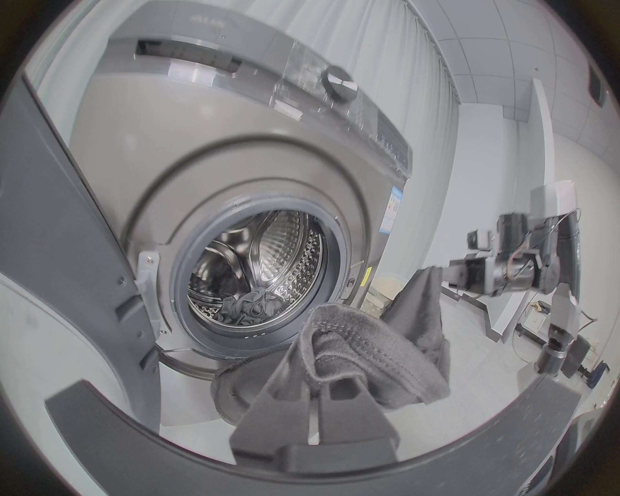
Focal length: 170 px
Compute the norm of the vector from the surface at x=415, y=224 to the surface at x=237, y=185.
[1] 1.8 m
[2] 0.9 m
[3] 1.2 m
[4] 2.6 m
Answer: 1
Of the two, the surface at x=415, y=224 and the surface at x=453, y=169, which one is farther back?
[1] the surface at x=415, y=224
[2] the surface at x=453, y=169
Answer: 2
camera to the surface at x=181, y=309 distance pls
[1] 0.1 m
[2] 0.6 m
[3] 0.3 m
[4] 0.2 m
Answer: 4
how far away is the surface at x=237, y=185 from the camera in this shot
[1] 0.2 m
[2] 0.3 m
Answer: 1
